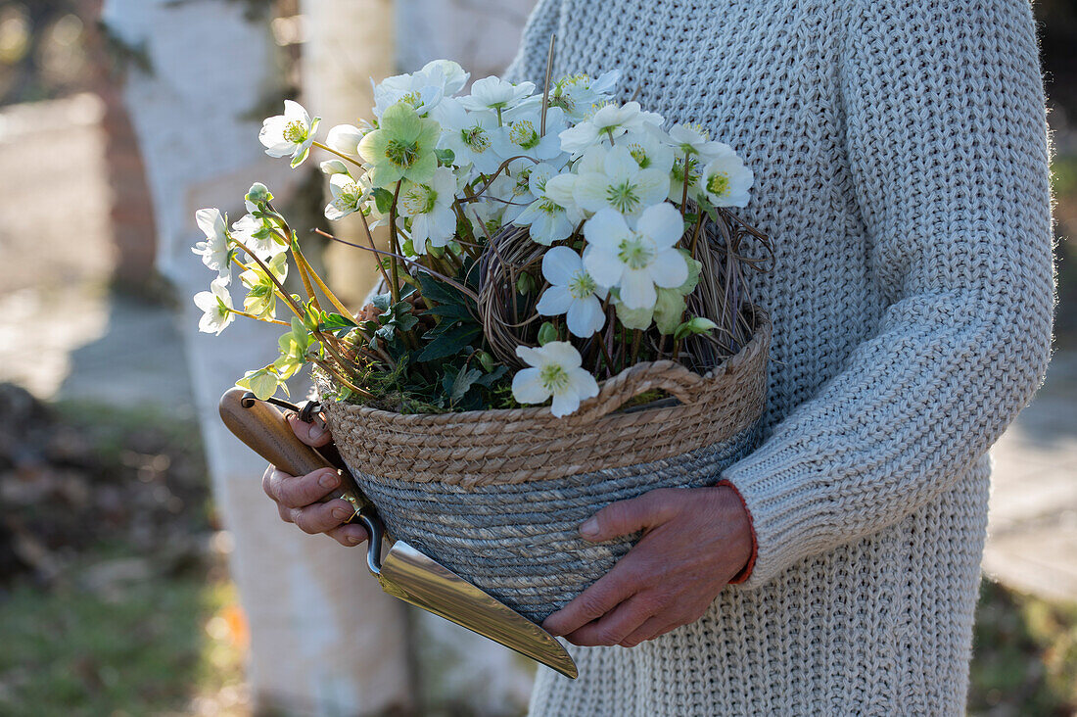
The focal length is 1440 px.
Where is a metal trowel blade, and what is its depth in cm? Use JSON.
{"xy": [466, 607], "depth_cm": 92.7}
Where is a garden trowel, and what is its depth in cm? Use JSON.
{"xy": [401, 556], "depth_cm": 92.4}
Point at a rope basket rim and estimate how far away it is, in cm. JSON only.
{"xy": [599, 404], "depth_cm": 83.2}
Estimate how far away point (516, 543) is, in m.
0.89
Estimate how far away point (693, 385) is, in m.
0.85
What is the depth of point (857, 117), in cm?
96.5
